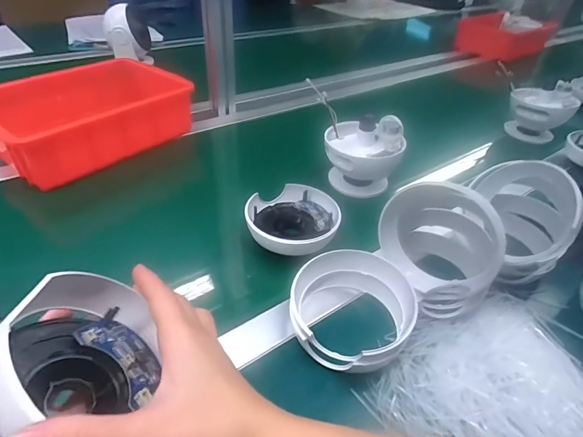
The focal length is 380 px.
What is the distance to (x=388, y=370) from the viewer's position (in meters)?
0.355

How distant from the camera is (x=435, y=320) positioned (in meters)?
0.402

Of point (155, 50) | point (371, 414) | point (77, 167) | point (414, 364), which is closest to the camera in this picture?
point (371, 414)

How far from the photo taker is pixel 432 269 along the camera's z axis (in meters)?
0.499

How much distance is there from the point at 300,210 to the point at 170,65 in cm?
87.1

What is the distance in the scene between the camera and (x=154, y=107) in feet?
1.943

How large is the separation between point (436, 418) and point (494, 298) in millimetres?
169

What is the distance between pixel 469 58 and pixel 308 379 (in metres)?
1.198

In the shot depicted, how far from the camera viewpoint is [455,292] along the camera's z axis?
392 millimetres

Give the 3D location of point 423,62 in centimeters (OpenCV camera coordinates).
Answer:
(45.4, -53.9, 130.3)

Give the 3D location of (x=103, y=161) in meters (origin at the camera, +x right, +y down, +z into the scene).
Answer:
(-0.278, -0.084, 0.560)

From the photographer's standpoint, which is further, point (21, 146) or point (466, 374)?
point (21, 146)

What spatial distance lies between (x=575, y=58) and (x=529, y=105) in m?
0.632

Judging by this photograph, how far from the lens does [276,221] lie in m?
0.494

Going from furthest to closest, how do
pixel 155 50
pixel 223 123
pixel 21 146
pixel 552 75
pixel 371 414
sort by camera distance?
pixel 552 75 → pixel 155 50 → pixel 223 123 → pixel 21 146 → pixel 371 414

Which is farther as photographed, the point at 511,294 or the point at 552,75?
the point at 552,75

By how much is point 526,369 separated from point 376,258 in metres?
0.167

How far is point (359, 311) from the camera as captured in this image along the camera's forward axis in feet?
1.388

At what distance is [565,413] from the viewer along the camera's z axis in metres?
0.321

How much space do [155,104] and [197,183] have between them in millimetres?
256

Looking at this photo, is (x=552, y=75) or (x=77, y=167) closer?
(x=77, y=167)

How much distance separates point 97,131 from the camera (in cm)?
53.3

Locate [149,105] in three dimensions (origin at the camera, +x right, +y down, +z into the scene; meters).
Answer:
(-0.219, -0.174, 0.586)
